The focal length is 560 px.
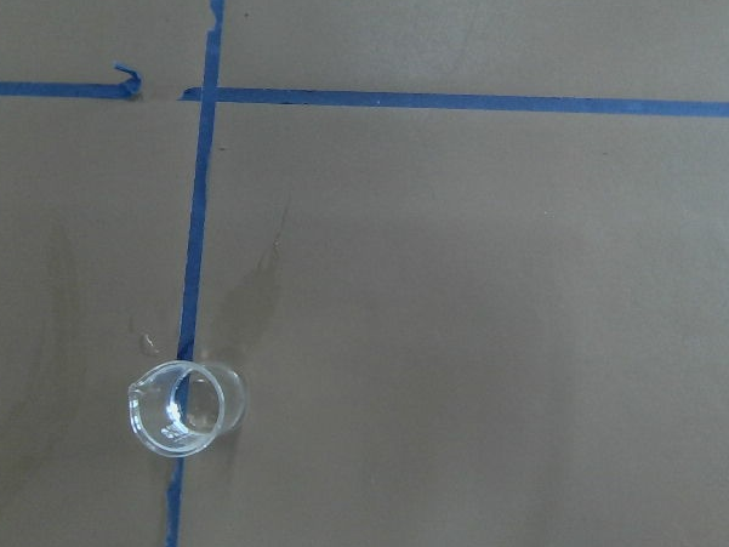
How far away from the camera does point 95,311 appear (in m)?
0.362

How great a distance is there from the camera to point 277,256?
1.186ft

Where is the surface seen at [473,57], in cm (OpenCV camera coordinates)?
(7.3, -14.4, 37.4)

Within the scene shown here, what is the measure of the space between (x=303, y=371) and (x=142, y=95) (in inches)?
8.44

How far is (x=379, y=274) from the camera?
1.174 ft

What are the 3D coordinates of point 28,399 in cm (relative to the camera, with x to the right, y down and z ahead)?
(-21.3, 8.0, 35.6)

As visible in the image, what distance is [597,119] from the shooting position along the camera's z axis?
14.38 inches

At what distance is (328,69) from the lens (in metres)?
0.376

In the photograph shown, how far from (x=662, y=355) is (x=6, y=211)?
432 mm

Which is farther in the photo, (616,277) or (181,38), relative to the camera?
(181,38)

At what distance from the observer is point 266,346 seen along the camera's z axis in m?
0.355

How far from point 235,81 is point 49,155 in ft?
0.438

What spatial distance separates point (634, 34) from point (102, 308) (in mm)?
393

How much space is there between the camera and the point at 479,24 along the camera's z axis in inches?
14.82

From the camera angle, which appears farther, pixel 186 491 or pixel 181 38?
pixel 181 38

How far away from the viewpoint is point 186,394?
351 millimetres

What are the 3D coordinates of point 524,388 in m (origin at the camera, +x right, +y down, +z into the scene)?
(0.099, 0.071, 0.346)

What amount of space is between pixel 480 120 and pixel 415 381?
0.573ft

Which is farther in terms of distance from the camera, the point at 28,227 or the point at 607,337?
the point at 28,227

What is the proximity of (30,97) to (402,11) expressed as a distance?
0.845ft

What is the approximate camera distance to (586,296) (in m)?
0.351
